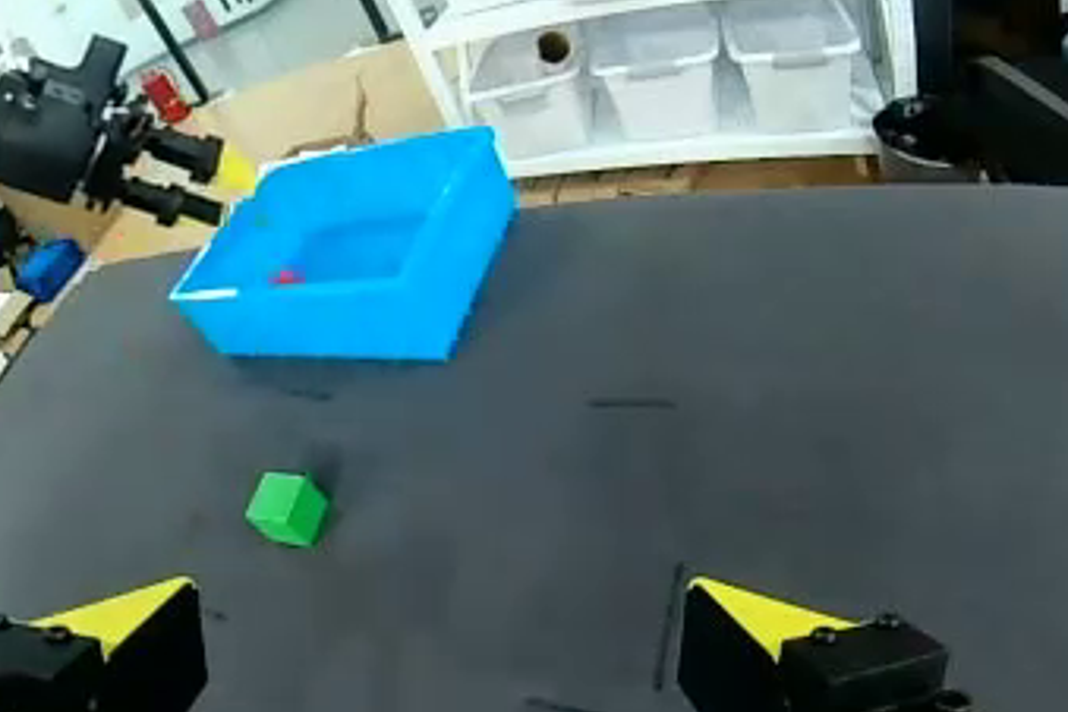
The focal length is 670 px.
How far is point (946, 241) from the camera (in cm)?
32.0
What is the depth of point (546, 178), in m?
1.742
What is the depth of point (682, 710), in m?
0.227
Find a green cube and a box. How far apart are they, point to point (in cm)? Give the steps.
Green cube: pixel (288, 511), depth ≈ 34.4 cm
Box: pixel (354, 297), depth ≈ 38.9 cm
Difference across the image ≈ 12.2 cm
Depth difference = 38.9 − 34.4 = 4.5 cm
Distance = √(difference across the image² + depth difference²) = √(12.2² + 4.5²) = 13.0 cm
